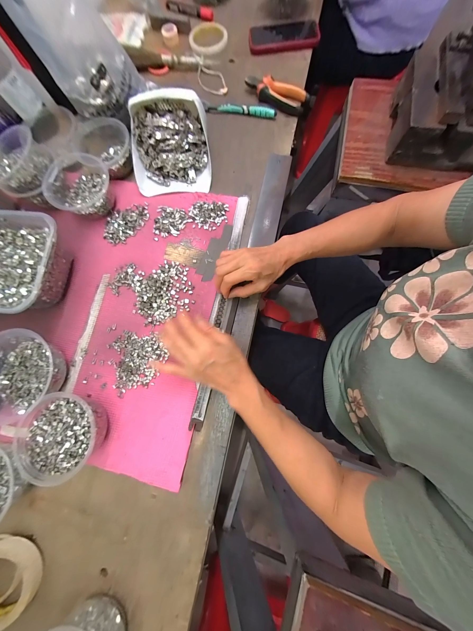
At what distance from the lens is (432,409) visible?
19.9 cm

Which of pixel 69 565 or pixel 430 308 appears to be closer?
pixel 430 308

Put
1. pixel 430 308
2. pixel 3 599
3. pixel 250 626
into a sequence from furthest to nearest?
pixel 250 626, pixel 3 599, pixel 430 308

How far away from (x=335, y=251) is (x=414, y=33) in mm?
968

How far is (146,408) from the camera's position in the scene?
354 millimetres

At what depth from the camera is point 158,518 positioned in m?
0.33

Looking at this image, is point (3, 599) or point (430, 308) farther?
point (3, 599)

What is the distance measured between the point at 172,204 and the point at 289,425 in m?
0.45

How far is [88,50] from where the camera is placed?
412mm

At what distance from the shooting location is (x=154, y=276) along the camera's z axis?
0.40 m

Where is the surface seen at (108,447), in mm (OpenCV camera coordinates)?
(-206, 212, 342)

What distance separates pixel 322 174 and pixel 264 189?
51.0 centimetres

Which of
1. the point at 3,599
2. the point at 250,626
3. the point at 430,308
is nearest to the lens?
the point at 430,308

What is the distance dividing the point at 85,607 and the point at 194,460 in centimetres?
23.3

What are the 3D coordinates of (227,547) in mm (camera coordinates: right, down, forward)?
(-29, 746, 683)

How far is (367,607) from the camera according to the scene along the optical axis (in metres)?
0.32

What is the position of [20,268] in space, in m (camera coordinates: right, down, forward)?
(-0.364, -0.079, 0.358)

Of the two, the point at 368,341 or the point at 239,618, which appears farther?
the point at 239,618

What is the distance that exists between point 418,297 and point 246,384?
0.24 m

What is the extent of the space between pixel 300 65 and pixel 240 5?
30.5cm

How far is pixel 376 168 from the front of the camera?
1.564 ft

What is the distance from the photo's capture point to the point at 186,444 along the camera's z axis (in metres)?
0.34

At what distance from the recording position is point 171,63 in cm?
51.6
